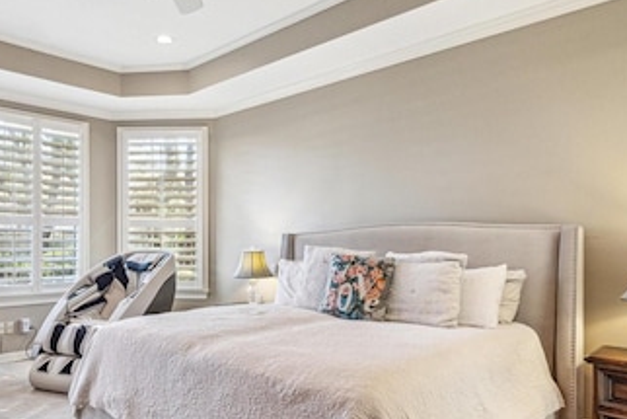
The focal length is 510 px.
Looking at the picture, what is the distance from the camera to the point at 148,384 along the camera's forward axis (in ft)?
7.71

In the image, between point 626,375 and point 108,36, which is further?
point 108,36

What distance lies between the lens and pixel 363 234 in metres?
4.15

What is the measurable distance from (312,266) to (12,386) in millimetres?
2611

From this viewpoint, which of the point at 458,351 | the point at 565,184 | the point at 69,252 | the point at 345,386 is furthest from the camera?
the point at 69,252

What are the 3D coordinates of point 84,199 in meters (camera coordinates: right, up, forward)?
(-2.48, 0.11, 5.14)

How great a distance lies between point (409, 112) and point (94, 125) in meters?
3.30

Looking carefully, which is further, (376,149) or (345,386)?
(376,149)

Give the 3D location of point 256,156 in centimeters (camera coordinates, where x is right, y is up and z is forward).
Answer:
(-63, 52, 520)

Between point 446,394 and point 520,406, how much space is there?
30.1 inches

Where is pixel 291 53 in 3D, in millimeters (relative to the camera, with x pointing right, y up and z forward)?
(-222, 1223, 4177)

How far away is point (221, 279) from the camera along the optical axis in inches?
213

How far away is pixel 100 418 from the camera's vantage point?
271 centimetres

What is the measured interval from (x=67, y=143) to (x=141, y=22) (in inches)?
71.3

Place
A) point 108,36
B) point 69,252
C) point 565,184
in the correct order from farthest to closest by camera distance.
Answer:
point 69,252, point 108,36, point 565,184

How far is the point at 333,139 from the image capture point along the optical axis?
4.62 metres

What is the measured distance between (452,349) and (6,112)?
4475mm

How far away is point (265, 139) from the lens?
16.8ft

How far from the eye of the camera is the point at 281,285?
4037mm

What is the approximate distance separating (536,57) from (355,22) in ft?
3.85

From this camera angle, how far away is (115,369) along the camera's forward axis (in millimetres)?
2549

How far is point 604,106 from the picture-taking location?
3423 millimetres

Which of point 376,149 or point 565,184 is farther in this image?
point 376,149
